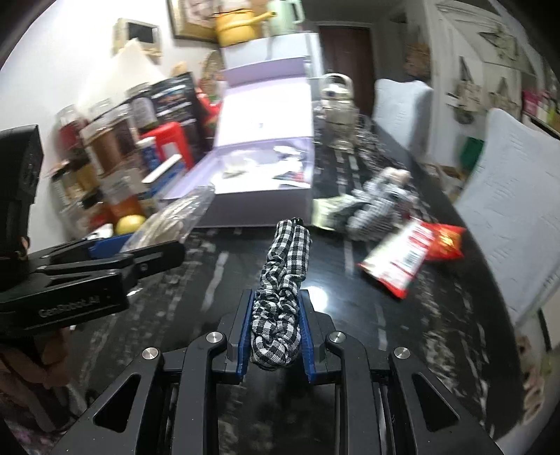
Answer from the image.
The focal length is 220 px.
Q1. Distance, the red snack packet at pixel (413, 255) to the point at (106, 131) in m? Number only.
A1. 0.503

Q2. Taking depth into account, what's the distance between the point at (137, 246) and the point at (442, 299) in m? Number only.
A2. 0.284

Q3. Which of the red snack packet at pixel (413, 255) or the point at (403, 155) is the shorter distance from the camera?
A3. red snack packet at pixel (413, 255)

Q4. How far away does the point at (137, 246) sit from the point where this was shot in m? Number only.
A4. 0.127

Q5. Measure how much further back the point at (366, 232) is relative to the point at (252, 389). Measure in m. Number only.
A5. 0.096

Q6. Which one is closer up, the point at (106, 131) or the point at (99, 221)?
A6. point at (106, 131)

Q7. Determine whether the point at (442, 299) is located at a distance greater than 0.09 m from the camera.
A7. Yes.

